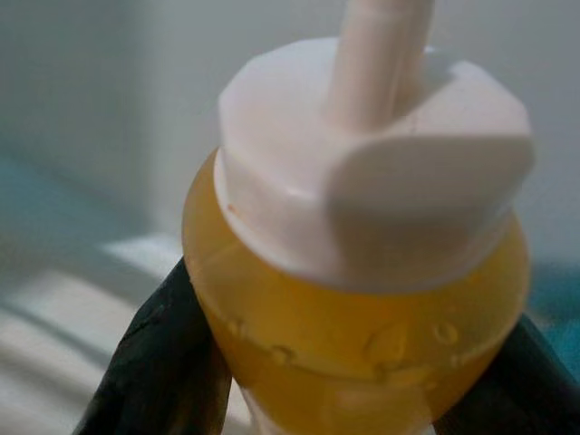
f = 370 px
**distance from point (203, 345) to point (124, 349) (mm)? Number only.**
13

**distance from point (361, 198) to point (473, 417) (mm)? Number only.**
45

**distance from point (404, 223) to point (178, 308) (mm)? Number only.**
52

**So how far away from us is point (361, 198) in this picture (mm)? Number only.**
75

**Is point (404, 223) set back farther from the camera than point (178, 308)? Yes or no?**
yes

**Tell me the distance from the camera to point (203, 345). [mm] Number only.**
64

**How far away does point (473, 417) sit from the point where this was shot (mm)? Number only.**
64

